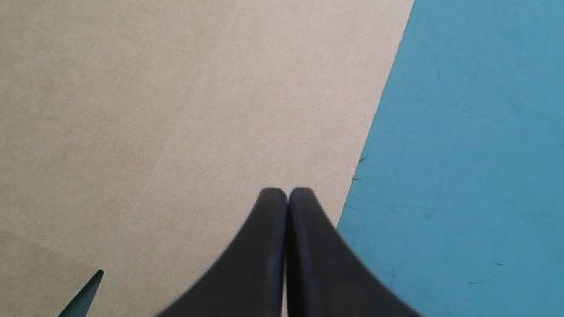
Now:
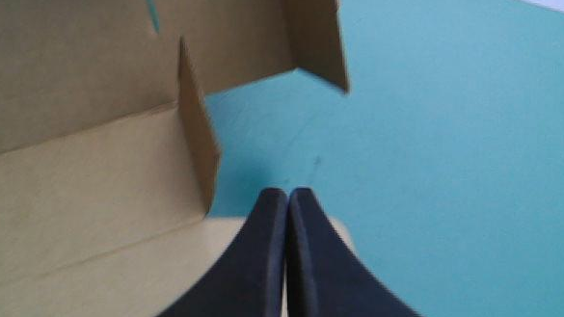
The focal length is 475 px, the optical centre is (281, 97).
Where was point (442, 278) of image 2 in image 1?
out of view
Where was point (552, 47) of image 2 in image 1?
out of view
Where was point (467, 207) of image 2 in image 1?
out of view
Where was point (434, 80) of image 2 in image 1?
out of view
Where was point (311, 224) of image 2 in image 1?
on the gripper
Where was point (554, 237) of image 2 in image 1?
out of view
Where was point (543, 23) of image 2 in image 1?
out of view
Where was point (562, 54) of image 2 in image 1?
out of view
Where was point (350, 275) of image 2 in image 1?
on the gripper
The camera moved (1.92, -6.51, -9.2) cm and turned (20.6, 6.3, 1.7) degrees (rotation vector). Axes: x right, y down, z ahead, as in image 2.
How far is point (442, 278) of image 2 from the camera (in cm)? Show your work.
Same point in image 1: out of view, so can't triangulate
Depth by eye ≈ 39.5 cm
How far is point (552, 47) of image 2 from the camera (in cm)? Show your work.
Same point in image 1: out of view, so can't triangulate
Depth by eye ≈ 61.1 cm
